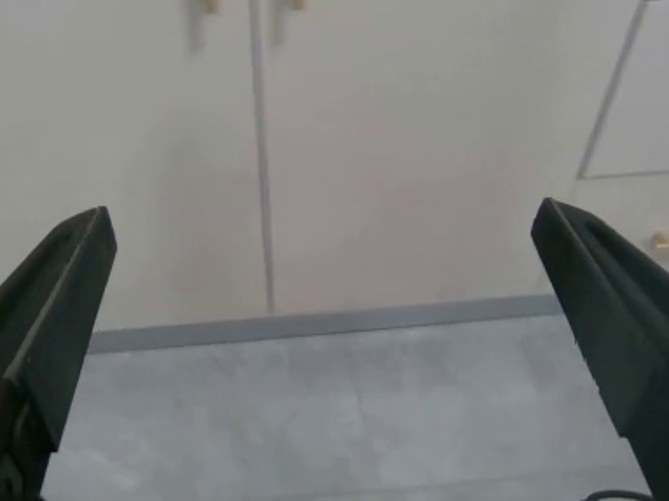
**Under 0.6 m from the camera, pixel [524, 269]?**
Nope

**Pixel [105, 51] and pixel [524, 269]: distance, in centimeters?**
62.5 cm

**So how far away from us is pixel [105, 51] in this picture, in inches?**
20.7 in

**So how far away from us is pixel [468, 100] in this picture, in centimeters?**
64.7 cm

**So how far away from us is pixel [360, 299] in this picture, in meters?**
0.824 m

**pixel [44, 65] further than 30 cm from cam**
Yep

